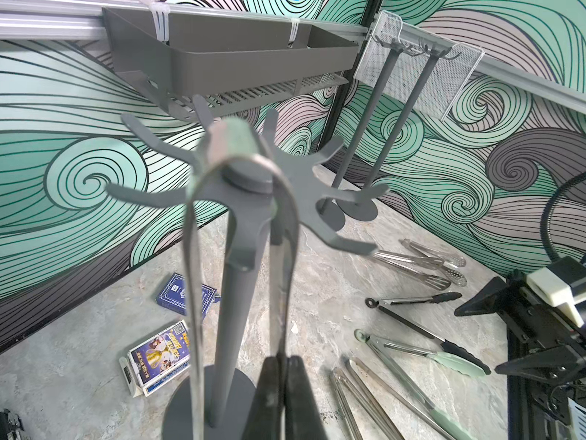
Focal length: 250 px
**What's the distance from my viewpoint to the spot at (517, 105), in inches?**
about 25.6 in

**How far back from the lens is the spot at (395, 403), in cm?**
about 44.5 cm

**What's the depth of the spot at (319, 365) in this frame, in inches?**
about 17.8 in

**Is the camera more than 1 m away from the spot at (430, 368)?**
no

